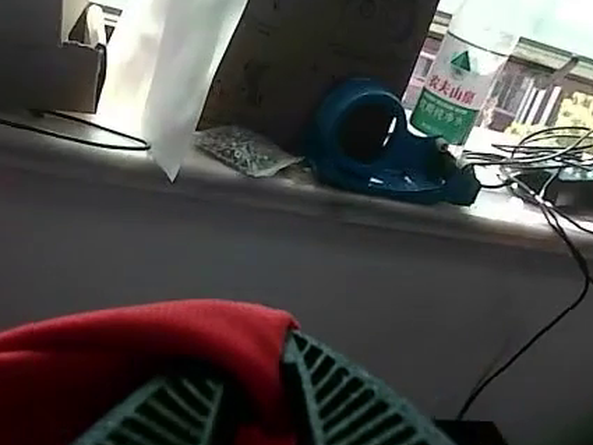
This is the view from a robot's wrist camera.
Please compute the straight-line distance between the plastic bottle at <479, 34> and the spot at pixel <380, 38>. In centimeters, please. 9.6
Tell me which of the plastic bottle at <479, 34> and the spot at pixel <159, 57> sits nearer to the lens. spot at pixel <159, 57>
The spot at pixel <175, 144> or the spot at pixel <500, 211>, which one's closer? spot at pixel <175, 144>
